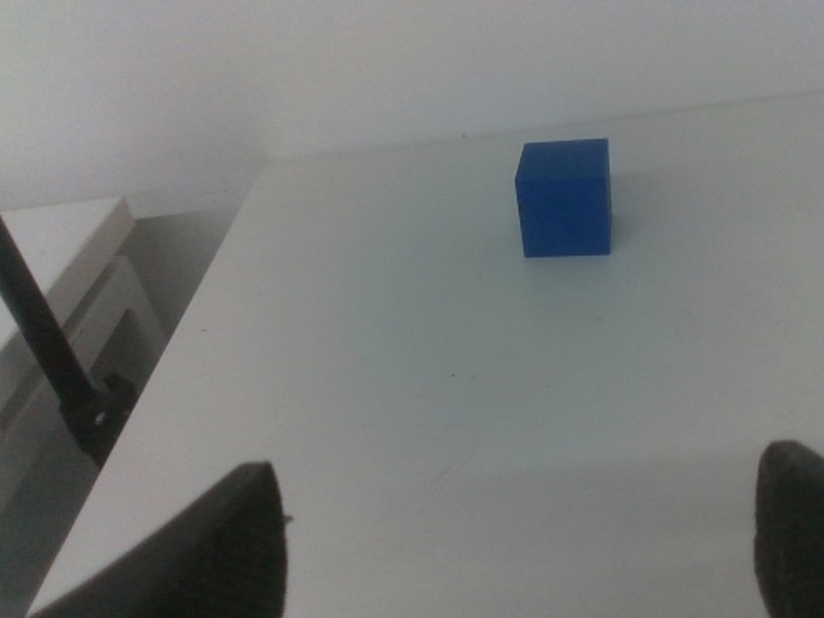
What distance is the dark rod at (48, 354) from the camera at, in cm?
Depth: 42.3 cm.
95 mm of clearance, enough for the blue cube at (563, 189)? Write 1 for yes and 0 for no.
1
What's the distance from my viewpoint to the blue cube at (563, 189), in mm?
404 mm, roughly.
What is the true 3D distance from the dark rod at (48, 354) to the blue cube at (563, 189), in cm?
That's roughly 29.1 cm.
